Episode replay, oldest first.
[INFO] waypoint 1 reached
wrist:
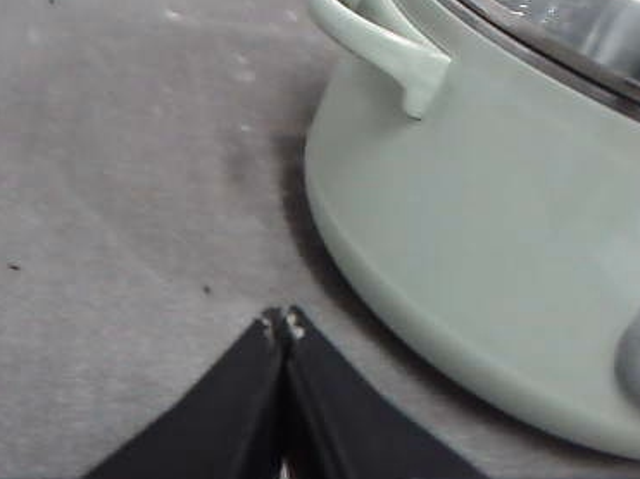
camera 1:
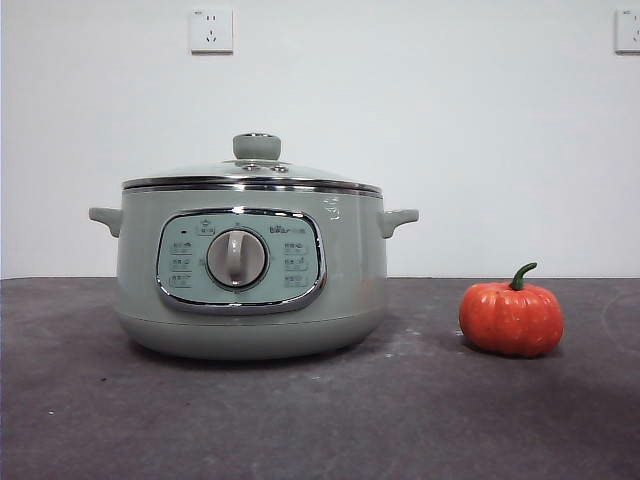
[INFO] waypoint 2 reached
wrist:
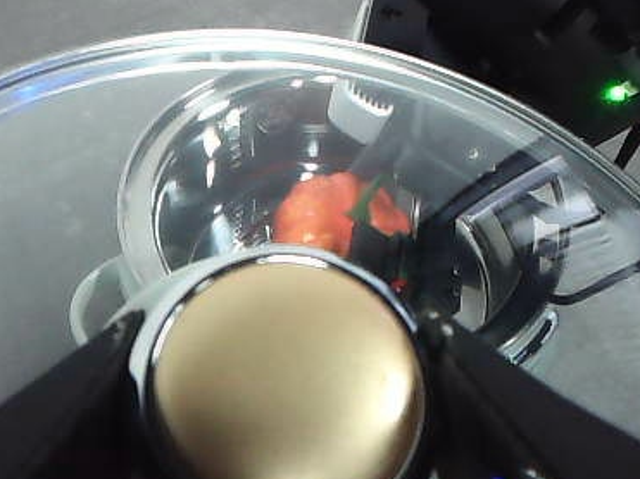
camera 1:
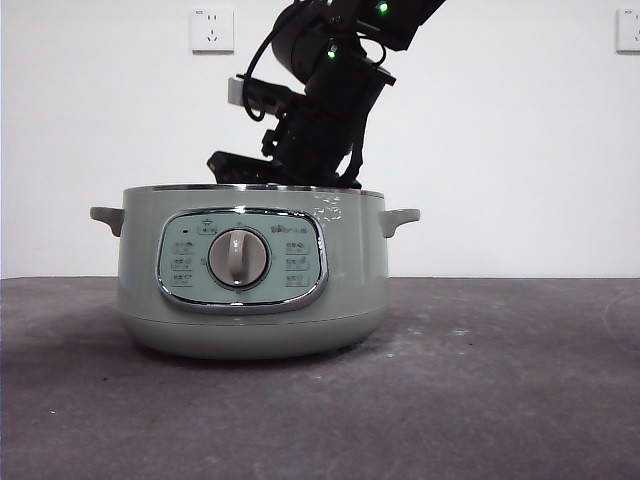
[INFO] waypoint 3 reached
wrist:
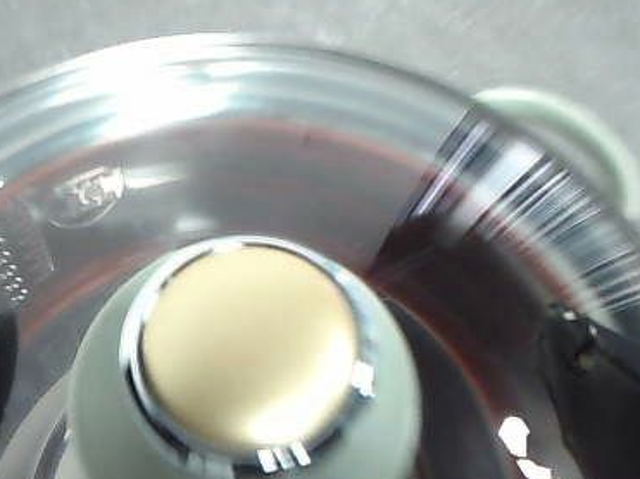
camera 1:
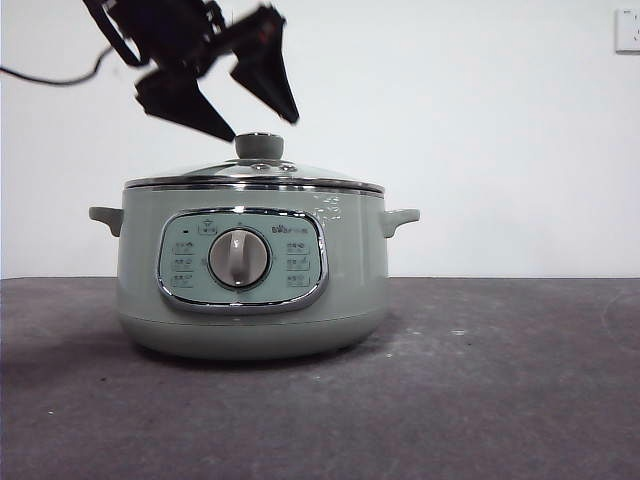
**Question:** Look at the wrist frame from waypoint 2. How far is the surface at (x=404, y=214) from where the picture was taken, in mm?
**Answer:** ~212 millimetres

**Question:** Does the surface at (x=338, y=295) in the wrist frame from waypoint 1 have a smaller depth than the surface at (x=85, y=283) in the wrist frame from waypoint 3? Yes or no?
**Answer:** no

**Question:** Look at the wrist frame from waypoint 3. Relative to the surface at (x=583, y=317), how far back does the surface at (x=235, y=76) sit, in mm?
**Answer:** ~121 millimetres

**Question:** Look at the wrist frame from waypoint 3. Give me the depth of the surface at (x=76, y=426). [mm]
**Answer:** ~161 millimetres

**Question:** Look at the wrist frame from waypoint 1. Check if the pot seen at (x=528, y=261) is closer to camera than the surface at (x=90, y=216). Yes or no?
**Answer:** yes

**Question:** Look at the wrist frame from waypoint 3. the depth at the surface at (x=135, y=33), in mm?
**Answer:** ~424 millimetres

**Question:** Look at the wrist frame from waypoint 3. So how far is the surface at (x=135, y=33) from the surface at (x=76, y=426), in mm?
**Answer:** ~309 millimetres

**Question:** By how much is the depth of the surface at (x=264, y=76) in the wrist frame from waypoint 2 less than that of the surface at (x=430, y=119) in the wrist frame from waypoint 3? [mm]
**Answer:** 52 millimetres

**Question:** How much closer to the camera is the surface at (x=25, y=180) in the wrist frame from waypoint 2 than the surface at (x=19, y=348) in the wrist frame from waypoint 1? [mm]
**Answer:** 76 millimetres

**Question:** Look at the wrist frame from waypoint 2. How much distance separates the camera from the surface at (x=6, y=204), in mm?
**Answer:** ~187 millimetres

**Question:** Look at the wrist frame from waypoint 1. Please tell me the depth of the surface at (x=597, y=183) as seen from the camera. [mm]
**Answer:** ~238 millimetres

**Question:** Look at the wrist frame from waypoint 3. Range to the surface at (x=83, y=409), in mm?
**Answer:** ~159 millimetres

